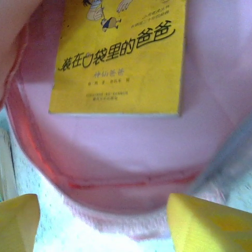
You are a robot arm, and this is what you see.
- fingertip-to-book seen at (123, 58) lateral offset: right: 20 mm
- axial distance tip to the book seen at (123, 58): 134 mm
